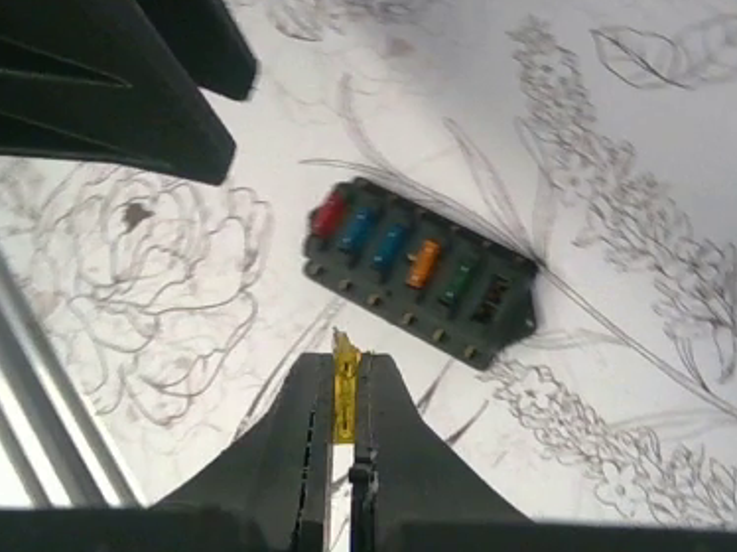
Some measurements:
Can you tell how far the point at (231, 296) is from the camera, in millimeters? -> 370 mm
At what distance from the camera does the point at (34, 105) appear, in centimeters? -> 18.6 cm
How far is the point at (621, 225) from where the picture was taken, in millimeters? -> 333 mm
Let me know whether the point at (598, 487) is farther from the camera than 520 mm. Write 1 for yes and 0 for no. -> 0
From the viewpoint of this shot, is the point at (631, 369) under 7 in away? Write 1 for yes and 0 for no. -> 0
